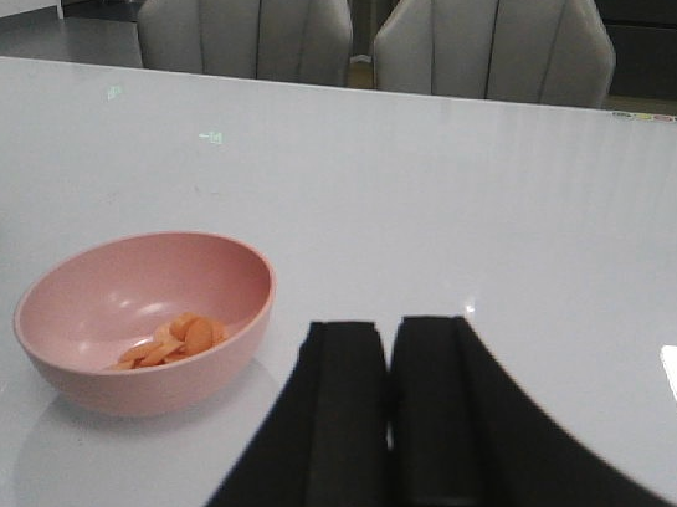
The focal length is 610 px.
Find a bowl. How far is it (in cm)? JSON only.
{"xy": [102, 302], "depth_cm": 36.9}
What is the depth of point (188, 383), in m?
0.298
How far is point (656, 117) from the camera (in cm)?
84.3
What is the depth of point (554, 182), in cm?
64.0
